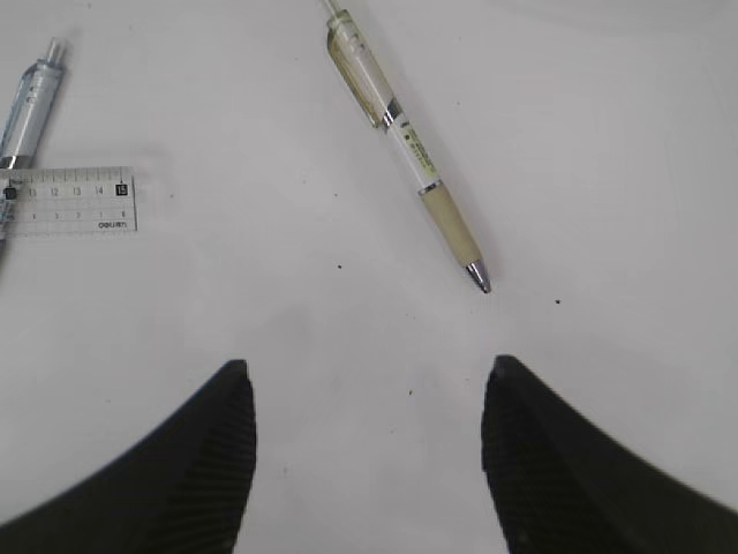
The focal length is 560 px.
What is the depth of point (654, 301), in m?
0.258
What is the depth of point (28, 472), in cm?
27.8
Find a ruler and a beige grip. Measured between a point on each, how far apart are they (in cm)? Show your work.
Ruler: pixel (83, 201), depth ≈ 25.1 cm
Beige grip: pixel (439, 202), depth ≈ 24.6 cm
Offset across the image ≈ 15.6 cm
Depth offset = 25.1 − 24.6 = 0.5 cm
Total distance = √(offset across the image² + depth offset²) = √(15.6² + 0.5²) = 15.6 cm
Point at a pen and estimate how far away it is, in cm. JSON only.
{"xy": [354, 60], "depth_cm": 24.1}
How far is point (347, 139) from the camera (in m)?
0.255
